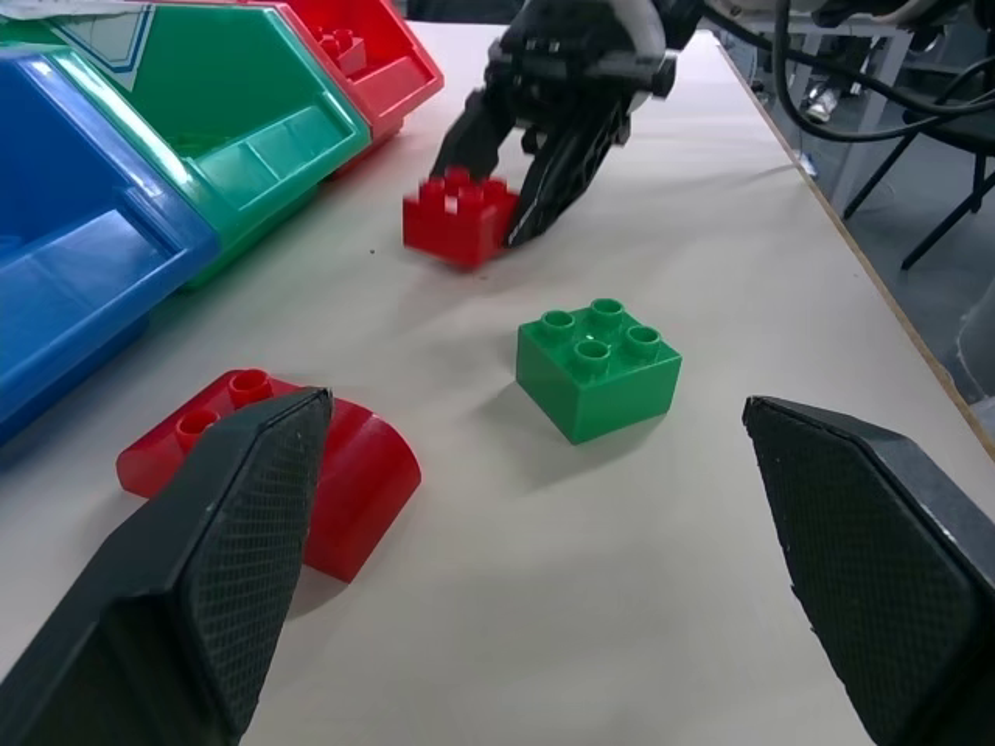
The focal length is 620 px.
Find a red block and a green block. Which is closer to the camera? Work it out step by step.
Red block: at (457, 218), depth ≈ 22.1 cm
Green block: at (599, 372), depth ≈ 15.2 cm
Compare the depths: 15.2 < 22.1
Answer: green block
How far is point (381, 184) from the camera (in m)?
0.31
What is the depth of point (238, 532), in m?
0.07
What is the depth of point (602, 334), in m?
0.17
